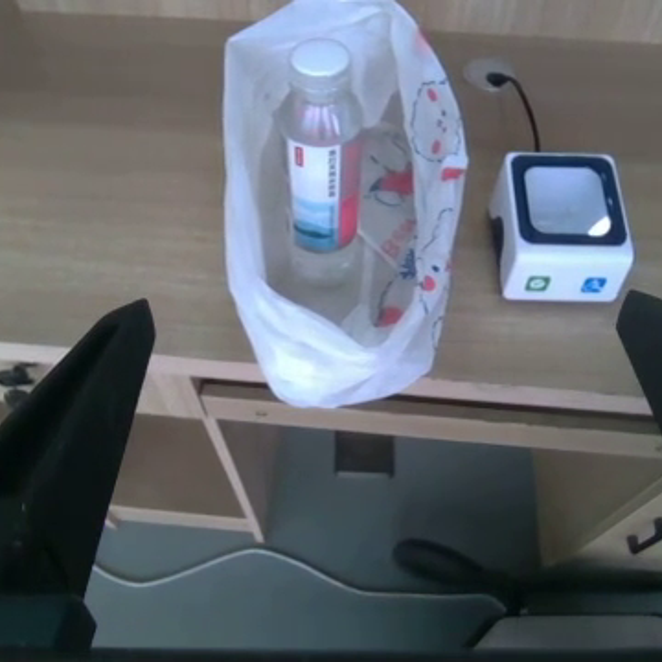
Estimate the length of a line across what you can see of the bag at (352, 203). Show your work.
Real size: about 16.8 cm
Opposite edges: (225, 203), (458, 203)
Size in the image = 458 - 225 = 233 px
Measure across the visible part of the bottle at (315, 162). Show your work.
Real size: about 4.8 cm
Opposite edges: (287, 162), (359, 162)
Size in the image = 359 - 287 = 72 px
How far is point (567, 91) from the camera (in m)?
0.651
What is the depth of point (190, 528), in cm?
109.6
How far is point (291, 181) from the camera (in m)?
0.423
